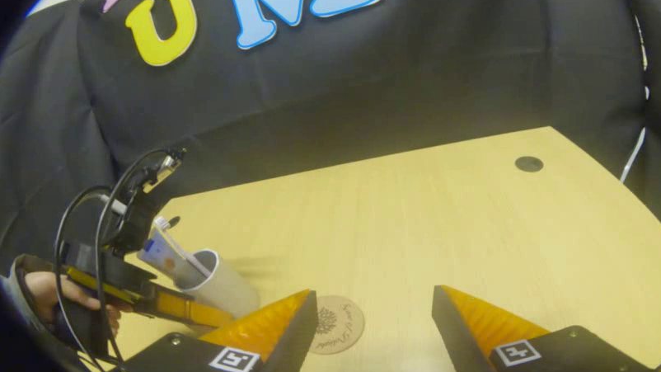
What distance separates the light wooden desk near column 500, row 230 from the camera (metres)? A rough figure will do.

About 0.29 metres.

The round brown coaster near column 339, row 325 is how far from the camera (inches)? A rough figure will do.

About 10 inches.

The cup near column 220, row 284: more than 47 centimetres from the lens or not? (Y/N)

N.

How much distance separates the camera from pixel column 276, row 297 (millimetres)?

About 328 millimetres.

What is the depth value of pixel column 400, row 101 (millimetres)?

About 507 millimetres.

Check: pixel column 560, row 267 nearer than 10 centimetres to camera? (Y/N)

N.

